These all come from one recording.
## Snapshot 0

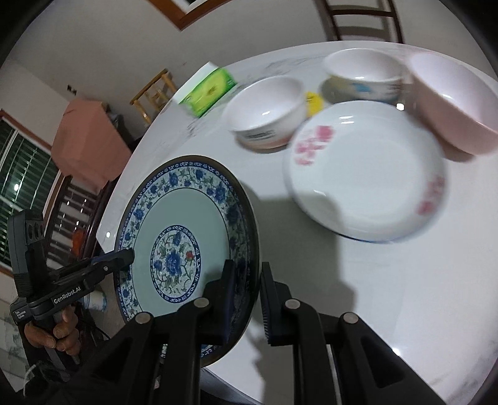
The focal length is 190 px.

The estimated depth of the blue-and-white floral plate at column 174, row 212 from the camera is 18 centimetres.
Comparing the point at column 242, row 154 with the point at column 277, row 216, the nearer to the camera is the point at column 277, row 216.
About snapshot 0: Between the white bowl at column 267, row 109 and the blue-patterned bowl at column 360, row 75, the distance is 17 centimetres.
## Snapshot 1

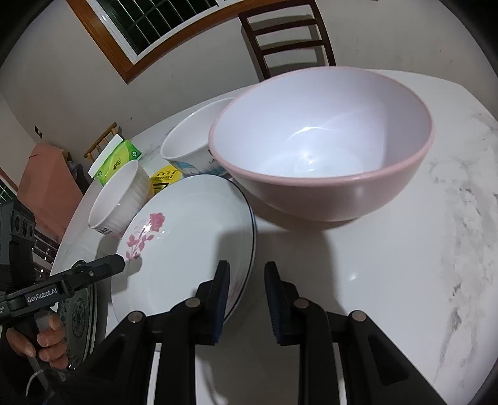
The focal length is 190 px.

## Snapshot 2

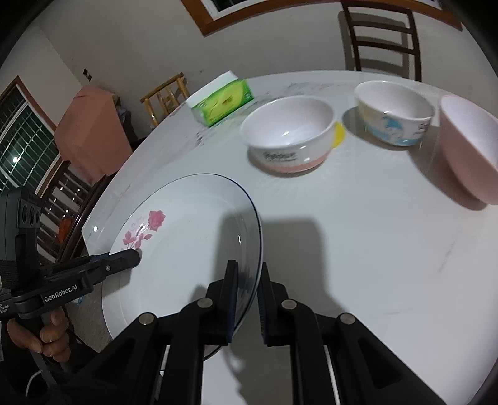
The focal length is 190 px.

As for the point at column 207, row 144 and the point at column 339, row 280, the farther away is the point at column 207, row 144.
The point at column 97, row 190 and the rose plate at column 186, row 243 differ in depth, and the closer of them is the rose plate at column 186, row 243.
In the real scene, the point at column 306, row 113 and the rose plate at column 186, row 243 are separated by 22 centimetres, point to point.
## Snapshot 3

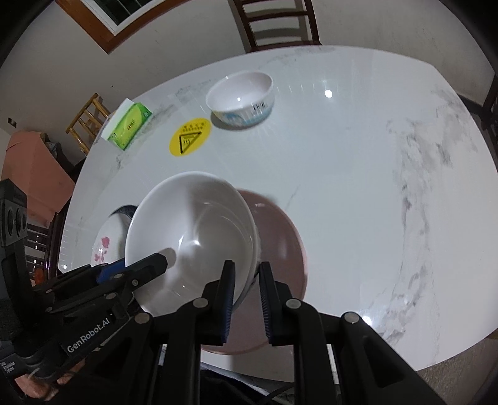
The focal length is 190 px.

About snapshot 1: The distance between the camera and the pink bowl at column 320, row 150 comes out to 17 centimetres.
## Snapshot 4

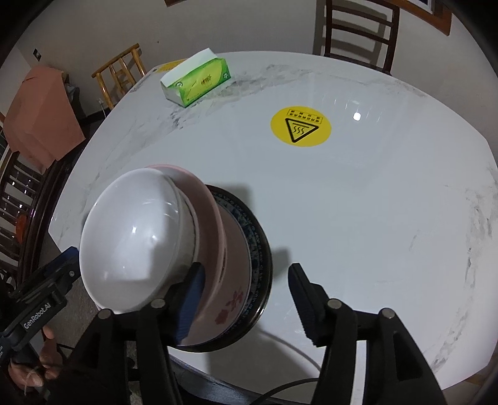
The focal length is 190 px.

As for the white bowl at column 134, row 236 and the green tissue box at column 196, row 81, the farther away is the green tissue box.
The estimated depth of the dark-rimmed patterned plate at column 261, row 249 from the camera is 19 centimetres.
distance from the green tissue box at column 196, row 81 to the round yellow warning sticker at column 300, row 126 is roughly 23 centimetres
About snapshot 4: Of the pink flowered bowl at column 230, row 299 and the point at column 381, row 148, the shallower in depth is the pink flowered bowl at column 230, row 299.
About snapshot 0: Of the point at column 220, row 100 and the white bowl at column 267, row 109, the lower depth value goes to the white bowl at column 267, row 109.
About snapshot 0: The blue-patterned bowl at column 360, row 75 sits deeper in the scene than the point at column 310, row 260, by 3 centimetres.
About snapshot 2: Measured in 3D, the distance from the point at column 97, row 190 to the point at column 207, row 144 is 201 centimetres.
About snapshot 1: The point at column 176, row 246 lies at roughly 19 centimetres from the camera.
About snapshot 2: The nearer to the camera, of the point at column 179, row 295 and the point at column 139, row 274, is the point at column 179, row 295.
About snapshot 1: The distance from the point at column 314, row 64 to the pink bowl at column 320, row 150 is 91 centimetres.
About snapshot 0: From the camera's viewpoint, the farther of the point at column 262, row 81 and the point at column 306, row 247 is the point at column 262, row 81.
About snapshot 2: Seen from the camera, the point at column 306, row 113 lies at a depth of 22 centimetres.
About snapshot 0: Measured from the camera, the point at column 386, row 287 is 12 centimetres away.
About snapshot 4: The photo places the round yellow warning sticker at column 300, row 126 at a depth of 27 centimetres.
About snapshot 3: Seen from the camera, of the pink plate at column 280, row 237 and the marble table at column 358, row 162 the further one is the marble table.
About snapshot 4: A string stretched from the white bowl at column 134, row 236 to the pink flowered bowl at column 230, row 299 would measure 11 centimetres.
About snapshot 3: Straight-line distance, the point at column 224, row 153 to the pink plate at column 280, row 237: 20 centimetres.
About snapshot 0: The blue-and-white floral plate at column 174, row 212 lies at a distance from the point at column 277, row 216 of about 11 centimetres.
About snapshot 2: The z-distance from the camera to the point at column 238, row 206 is 15 centimetres.
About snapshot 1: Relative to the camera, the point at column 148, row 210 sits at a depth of 21 centimetres.
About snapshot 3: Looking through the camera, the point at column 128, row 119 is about 40 centimetres away.
